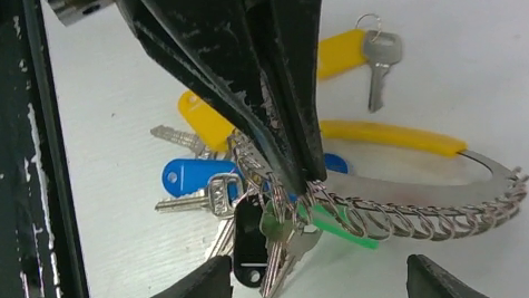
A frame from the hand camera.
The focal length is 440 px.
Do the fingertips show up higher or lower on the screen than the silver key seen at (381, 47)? lower
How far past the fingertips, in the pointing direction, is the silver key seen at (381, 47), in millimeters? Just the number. 161
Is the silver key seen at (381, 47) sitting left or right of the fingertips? right
